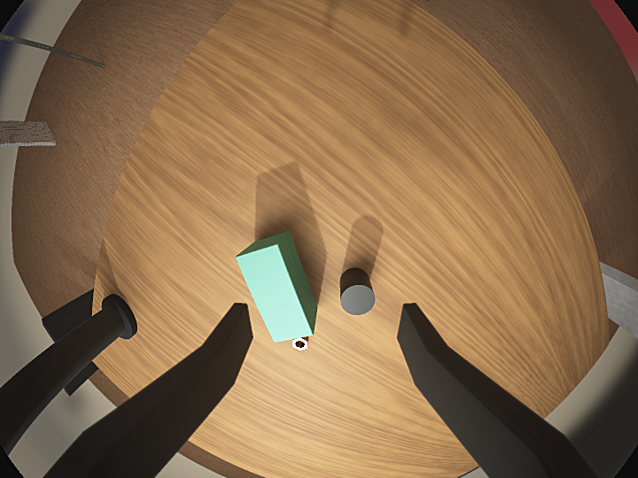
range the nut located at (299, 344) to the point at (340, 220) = 17.3cm
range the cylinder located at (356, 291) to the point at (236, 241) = 15.1cm
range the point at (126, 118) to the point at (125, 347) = 161.1cm
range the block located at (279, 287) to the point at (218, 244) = 11.0cm
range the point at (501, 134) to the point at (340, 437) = 58.0cm
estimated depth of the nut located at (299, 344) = 29.4cm
